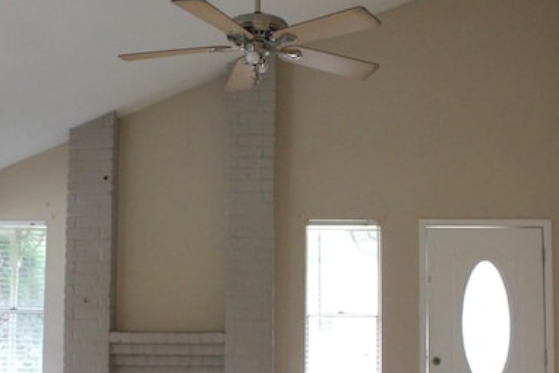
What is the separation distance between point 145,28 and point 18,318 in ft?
8.76

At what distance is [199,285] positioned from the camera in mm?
5936

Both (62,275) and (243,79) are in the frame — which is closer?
(243,79)

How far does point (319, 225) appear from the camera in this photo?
6.00 meters

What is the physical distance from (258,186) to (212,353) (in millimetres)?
1282

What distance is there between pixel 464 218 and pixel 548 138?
0.88 metres

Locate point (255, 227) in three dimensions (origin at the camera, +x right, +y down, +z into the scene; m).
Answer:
(-0.18, 0.30, 5.80)

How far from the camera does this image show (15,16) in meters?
4.10

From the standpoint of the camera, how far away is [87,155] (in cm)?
591

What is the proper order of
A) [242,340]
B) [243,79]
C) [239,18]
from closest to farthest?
[239,18]
[243,79]
[242,340]

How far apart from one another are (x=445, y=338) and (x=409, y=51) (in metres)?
2.20

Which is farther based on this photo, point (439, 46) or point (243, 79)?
point (439, 46)

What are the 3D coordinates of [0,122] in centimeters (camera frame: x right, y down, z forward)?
(-189, -44, 527)

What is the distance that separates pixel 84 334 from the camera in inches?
225

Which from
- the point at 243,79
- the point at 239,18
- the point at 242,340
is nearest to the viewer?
the point at 239,18

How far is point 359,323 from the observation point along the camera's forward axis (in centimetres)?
592

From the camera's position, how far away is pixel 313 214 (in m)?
5.97

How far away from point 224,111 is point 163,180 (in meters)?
0.71

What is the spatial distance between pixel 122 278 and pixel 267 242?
1173mm

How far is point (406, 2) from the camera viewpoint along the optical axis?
615 cm

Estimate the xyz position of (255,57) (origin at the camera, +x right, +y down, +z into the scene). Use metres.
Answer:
(-0.10, -0.51, 3.13)

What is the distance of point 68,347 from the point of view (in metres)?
5.71
